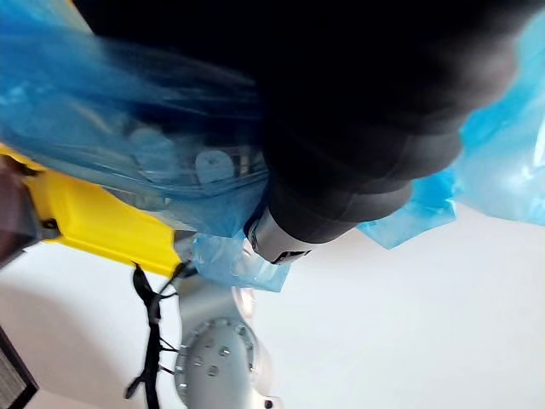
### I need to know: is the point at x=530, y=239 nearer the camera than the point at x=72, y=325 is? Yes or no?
yes

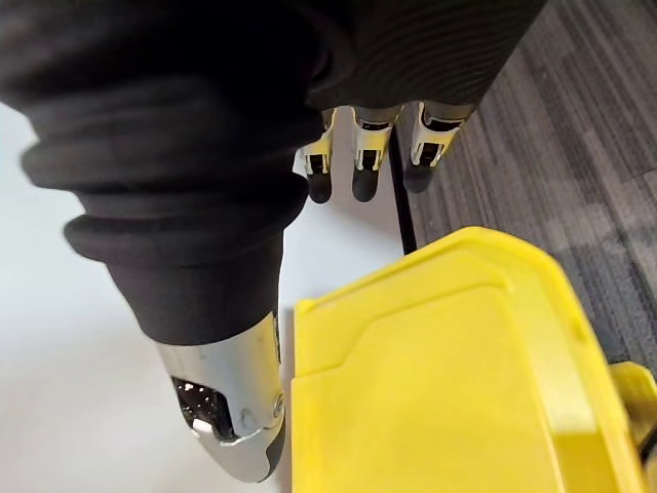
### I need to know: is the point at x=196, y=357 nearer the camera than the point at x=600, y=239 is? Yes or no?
yes

